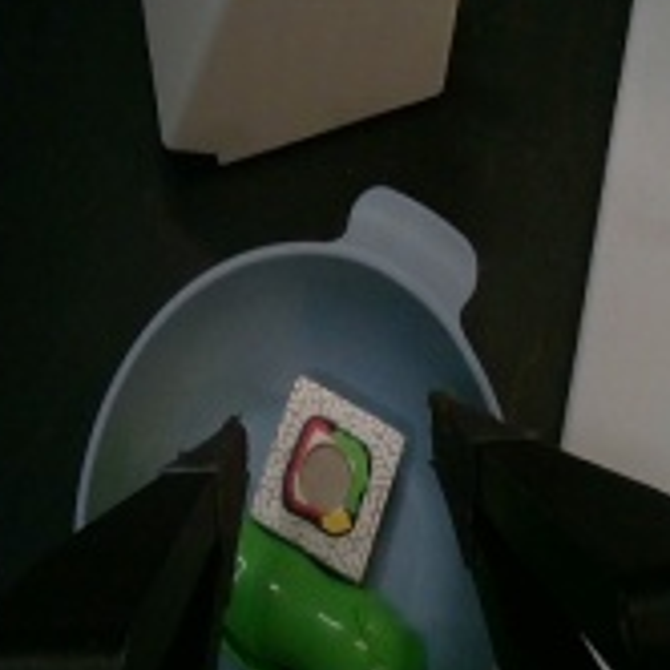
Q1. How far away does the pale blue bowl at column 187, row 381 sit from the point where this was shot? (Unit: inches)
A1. The z-distance from the camera to the pale blue bowl at column 187, row 381 is 7.4 inches.

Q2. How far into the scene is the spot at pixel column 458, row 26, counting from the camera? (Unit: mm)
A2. In camera coordinates, the spot at pixel column 458, row 26 has a depth of 237 millimeters.

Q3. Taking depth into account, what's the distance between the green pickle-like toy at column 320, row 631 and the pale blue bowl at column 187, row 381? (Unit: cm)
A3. From the green pickle-like toy at column 320, row 631 to the pale blue bowl at column 187, row 381 it is 6.7 centimeters.

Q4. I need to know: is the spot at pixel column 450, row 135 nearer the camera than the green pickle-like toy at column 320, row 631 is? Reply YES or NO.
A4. NO.

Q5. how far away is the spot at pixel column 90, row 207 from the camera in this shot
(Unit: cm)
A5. The camera sees the spot at pixel column 90, row 207 at a depth of 22.9 centimeters.

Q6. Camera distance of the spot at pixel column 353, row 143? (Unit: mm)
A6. The spot at pixel column 353, row 143 is at a depth of 229 millimeters.

